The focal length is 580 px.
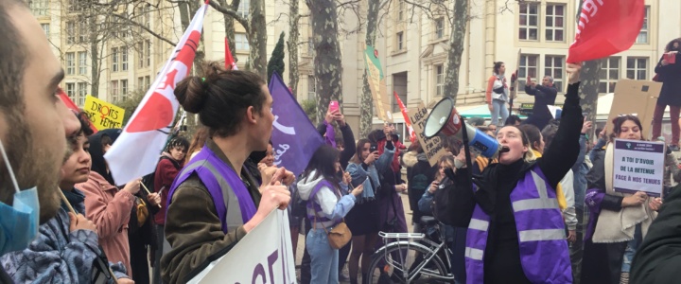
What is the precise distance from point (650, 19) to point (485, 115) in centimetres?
1311

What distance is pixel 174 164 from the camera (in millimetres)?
6500

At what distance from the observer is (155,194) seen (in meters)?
5.62

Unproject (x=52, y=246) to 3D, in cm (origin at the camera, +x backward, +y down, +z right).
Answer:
(-254, 46, -126)

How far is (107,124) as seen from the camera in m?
8.84

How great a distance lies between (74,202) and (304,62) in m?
36.8

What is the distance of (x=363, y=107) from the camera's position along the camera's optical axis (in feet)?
68.9

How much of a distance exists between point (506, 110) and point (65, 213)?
1283 centimetres

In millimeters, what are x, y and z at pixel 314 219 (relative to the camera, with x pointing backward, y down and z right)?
(-6027, 799, -270)

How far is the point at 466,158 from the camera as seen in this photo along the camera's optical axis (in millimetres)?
3863

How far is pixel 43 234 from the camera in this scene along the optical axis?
2520mm

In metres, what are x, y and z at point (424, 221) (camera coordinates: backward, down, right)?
(-7.05, 0.96, 1.01)

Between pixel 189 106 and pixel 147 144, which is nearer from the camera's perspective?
pixel 189 106

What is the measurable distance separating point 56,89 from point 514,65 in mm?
29375

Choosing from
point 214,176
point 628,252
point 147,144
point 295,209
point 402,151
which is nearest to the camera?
point 214,176

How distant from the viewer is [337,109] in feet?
22.7

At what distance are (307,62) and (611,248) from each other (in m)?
35.2

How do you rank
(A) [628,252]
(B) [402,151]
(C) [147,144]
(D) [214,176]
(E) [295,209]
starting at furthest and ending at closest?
(B) [402,151]
(E) [295,209]
(A) [628,252]
(C) [147,144]
(D) [214,176]

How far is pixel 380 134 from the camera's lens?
8570 millimetres

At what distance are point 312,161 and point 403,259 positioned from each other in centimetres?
179

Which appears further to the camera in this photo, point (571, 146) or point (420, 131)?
point (420, 131)

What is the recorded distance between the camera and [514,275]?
380cm
